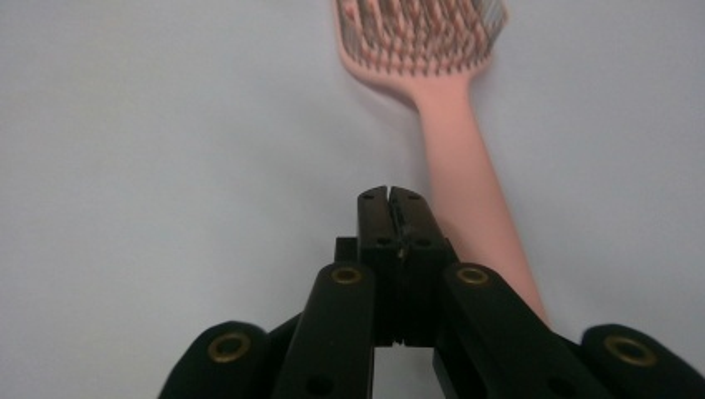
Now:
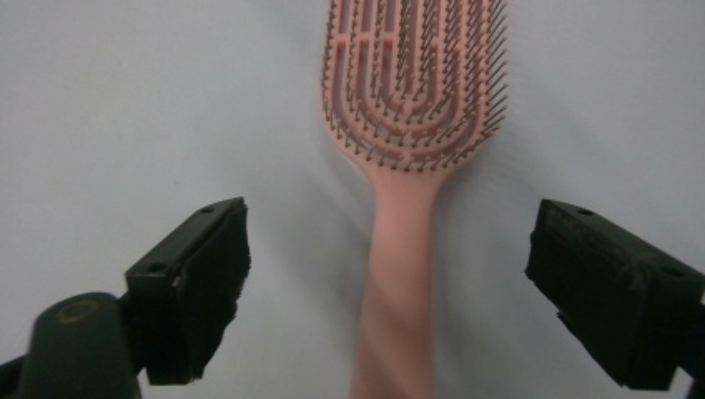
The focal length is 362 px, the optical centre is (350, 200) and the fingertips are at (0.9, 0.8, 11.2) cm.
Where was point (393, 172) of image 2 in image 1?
[426, 78]
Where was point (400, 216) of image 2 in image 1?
[444, 108]
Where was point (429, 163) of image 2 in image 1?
[455, 67]
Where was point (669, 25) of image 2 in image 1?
out of view
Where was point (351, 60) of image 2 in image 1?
[362, 14]
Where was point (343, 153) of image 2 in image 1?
[372, 86]
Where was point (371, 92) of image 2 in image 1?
[386, 31]
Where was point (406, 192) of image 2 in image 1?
[443, 89]
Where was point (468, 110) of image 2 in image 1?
[469, 29]
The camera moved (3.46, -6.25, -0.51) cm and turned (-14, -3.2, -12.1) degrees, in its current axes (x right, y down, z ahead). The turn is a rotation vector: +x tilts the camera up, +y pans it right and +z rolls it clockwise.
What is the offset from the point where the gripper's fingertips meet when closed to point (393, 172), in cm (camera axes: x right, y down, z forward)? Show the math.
In image 1: (426, 78)
Lens distortion: small
Without the rotation = (426, 78) rotated by (14, 3.2, 12.1) degrees = (495, -9)
Parallax in y = -9 − 172 = -181 px
Pixels from centre = -9 − 200 = -209 px
Depth = (focal length × move down − pixels from centre × move ahead) / parallax = (362 × (-6.25) − (-209) × (-0.51)) / (-181) = (-2262.5 − 106.59) / (-181) = -2369.09 / (-181) = 13.1 cm
Right of the camera = (x − centre x) × depth / focal length = (393 − 350) × 13.1 / 362 = 1.6 cm
Down from the camera = (y − centre y) × depth / focal length = (172 − 200) × 13.1 / 362 = -1.0 cm
From the fingertips = (right, down, depth) − fingertips = (1.6, -1.0, 13.1) − (0.9, 0.8, 11.2) = (0.7, -1.8, 1.9) cm
Is that point where the fingertips would close? no
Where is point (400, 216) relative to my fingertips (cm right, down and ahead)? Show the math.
In image 1: (444, 108)
Lens distortion: small
Without the rotation = (444, 108) rotated by (14, 3.2, 12.1) degrees = (505, 31)
Parallax in y = 31 − 216 = -185 px
Pixels from centre = 31 − 200 = -169 px
Depth = (focal length × move down − pixels from centre × move ahead) / parallax = (362 × (-6.25) − (-169) × (-0.51)) / (-185) = (-2262.5 − 86.19) / (-185) = -2348.69 / (-185) = 12.7 cm
Right of the camera = (x − centre x) × depth / focal length = (400 − 350) × 12.7 / 362 = 1.8 cm
Down from the camera = (y − centre y) × depth / focal length = (216 − 200) × 12.7 / 362 = 0.6 cm
From the fingertips = (right, down, depth) − fingertips = (1.8, 0.6, 12.7) − (0.9, 0.8, 11.2) = (0.9, -0.2, 1.5) cm
Is that point where the fingertips would close? maybe
